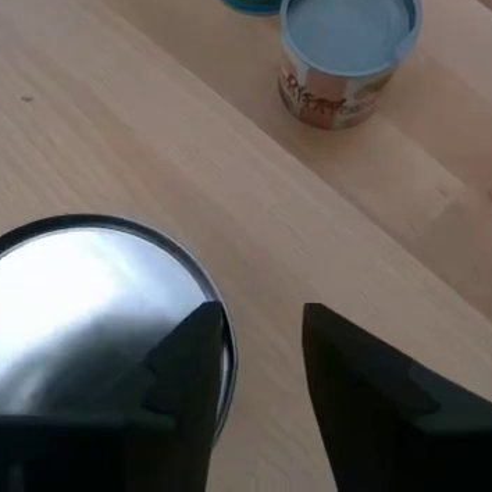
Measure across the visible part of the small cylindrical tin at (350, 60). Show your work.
Real span ≈ 5.4 cm
Endpoints: (282, 60), (400, 60)
Apparent span = 400 − 282 = 118 px
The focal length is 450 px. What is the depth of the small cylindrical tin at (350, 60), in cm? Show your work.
Depth = focal length × real span ÷ apparent span = 450 × 5.4 ÷ 118 = 20.6 cm
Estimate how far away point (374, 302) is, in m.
0.191
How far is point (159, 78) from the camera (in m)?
0.221
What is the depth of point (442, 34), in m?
0.260
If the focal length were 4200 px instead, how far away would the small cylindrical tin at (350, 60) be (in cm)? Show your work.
Depth = focal length × real span ÷ apparent span = 4200 × 5.4 ÷ 118 = 192.2 cm
